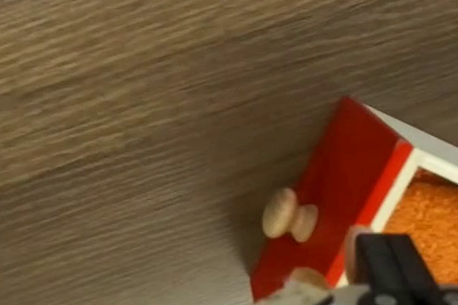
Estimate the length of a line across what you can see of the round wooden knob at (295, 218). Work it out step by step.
True span: about 2.6 cm
Edges: (266, 208), (315, 225)
Span in pixels = sqrt((315 - 266)^2 + (225 - 208)^2) = 52 px
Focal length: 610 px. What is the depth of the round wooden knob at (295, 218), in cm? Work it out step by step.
Distance from the camera = focal length * true span / span in pixels = 610 * 2.6 / 52 = 30.5 cm
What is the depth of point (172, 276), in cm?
33.8
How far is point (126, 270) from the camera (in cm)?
33.1
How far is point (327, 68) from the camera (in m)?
0.307
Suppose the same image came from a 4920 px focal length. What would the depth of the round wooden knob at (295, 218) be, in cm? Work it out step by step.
Distance from the camera = focal length * true span / span in pixels = 4920 * 2.6 / 52 = 246.0 cm
